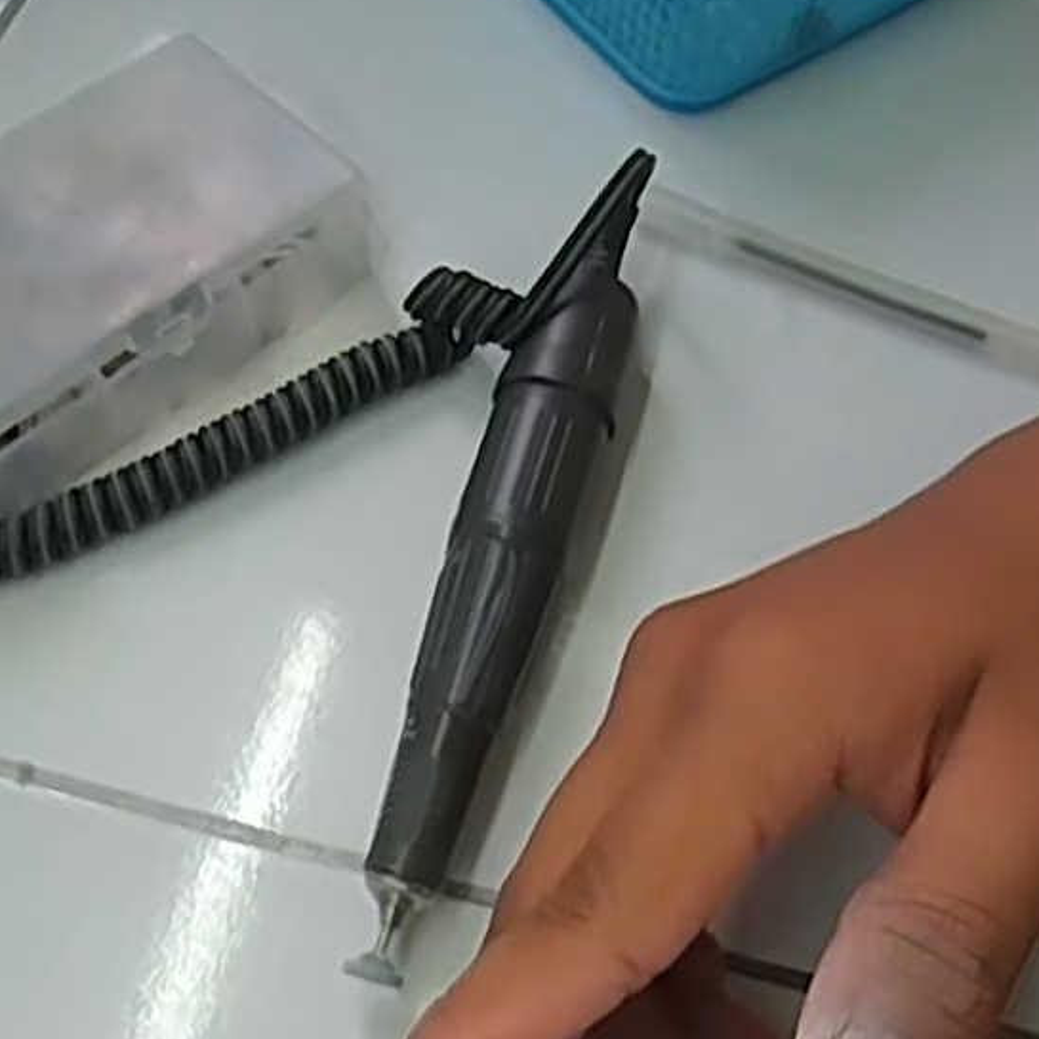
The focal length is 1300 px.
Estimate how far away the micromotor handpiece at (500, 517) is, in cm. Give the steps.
Edges: (647, 155), (352, 975)
Real size ≈ 19.2 cm
Size in pixels = √((647 − 352)² + (975 − 155)²) = 871 px
Depth = focal length × real size / size in pixels = 1300 × 19.2 / 871 = 28.7 cm
